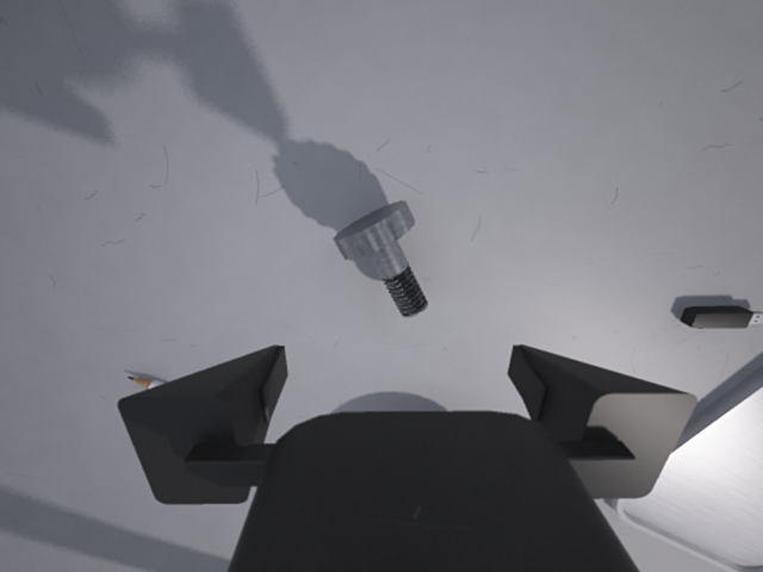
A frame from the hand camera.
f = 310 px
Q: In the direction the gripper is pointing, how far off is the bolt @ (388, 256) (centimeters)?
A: About 6.9 centimeters
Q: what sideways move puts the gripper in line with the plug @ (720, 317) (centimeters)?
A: Right 23.7 centimeters
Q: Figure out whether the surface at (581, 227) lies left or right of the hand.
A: Right
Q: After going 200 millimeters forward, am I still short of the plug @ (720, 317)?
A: Nope
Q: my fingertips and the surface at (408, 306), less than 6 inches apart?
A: Yep
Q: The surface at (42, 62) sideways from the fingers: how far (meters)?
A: Left 0.193 meters
